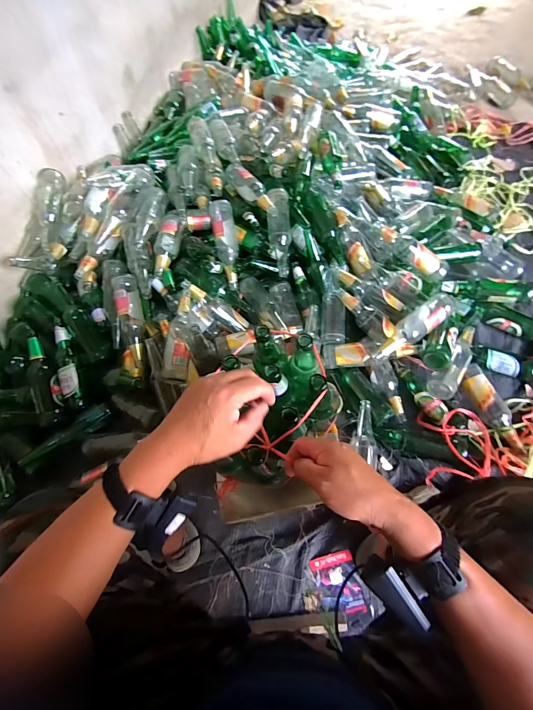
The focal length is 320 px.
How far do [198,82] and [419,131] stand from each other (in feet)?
3.09

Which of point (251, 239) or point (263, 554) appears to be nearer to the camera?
point (263, 554)

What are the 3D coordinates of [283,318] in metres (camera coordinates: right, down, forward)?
(0.052, -0.111, 0.980)

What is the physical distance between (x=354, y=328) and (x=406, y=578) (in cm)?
73.2

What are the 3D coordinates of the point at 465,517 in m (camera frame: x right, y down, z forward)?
(0.255, 0.208, 0.414)

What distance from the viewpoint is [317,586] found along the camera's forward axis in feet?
2.47

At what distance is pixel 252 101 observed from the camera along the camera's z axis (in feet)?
3.96

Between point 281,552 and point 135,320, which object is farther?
point 135,320

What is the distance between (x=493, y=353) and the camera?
89.9 centimetres

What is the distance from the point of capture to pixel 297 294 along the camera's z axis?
3.297 feet

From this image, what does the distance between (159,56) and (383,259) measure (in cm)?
127.5

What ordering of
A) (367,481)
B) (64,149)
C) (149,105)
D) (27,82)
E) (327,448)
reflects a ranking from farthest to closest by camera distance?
(149,105), (64,149), (27,82), (327,448), (367,481)

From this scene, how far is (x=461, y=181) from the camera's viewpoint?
4.053 feet

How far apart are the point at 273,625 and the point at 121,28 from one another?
183.3cm

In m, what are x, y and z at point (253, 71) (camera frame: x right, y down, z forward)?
(-0.061, -1.277, 1.454)

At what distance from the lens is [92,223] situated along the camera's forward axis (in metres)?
0.93

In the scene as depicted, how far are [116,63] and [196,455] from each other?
1443 millimetres

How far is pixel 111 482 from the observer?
1.127 ft

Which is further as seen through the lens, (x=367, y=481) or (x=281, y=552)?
(x=281, y=552)

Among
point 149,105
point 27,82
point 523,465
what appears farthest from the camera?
point 149,105

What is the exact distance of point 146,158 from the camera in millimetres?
1141

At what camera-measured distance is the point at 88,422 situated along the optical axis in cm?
92.8

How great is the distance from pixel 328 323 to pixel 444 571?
2.363 ft
